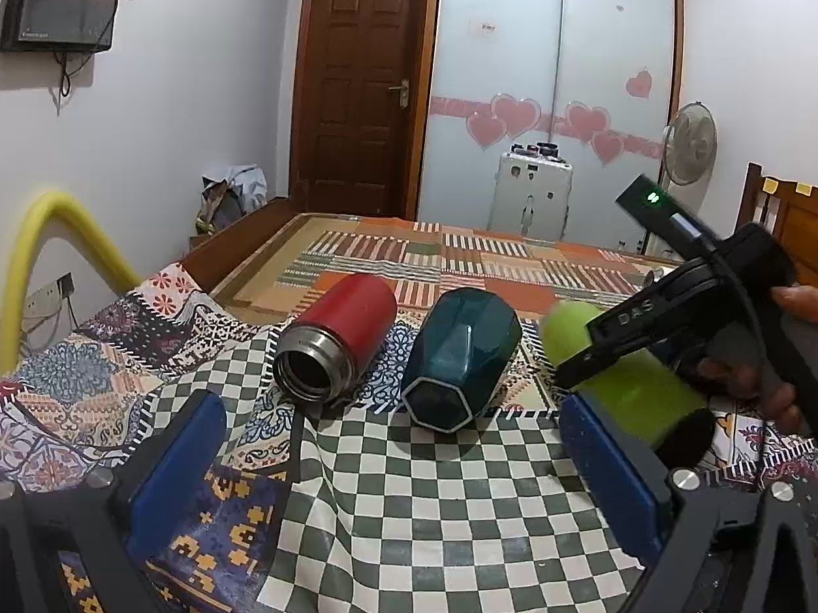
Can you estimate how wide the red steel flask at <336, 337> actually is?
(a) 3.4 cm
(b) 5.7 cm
b

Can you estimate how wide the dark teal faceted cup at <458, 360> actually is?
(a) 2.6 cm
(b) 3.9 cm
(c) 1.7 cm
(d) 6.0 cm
d

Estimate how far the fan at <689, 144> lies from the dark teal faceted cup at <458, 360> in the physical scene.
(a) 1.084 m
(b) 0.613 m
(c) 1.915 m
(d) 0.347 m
c

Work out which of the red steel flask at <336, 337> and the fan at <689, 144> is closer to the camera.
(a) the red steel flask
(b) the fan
a

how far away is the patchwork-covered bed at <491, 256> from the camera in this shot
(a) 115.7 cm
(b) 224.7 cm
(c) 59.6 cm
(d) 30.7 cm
a

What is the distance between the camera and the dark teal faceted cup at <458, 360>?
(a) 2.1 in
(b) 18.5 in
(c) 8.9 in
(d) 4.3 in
c

